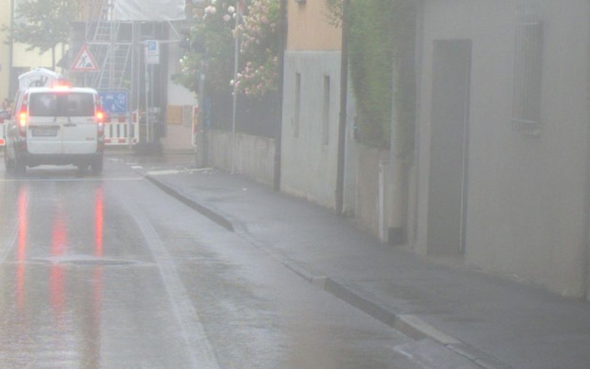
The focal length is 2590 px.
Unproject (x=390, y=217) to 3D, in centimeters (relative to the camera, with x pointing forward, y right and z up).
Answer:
(2954, 108, -37)

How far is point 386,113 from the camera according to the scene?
29309 mm

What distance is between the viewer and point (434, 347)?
1593cm

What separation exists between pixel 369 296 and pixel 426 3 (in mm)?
6694

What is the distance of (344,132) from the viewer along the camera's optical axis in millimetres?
34536

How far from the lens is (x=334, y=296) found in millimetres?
20145

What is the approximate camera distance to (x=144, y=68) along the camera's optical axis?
7090cm

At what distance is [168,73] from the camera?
76.1 m

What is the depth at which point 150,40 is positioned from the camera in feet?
235

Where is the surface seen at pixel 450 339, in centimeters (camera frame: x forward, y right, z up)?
(1602, 96, -95)

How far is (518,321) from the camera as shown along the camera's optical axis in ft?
54.7

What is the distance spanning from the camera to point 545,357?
47.8 feet

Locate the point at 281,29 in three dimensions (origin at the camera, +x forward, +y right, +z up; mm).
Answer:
(42666, -218, 2535)
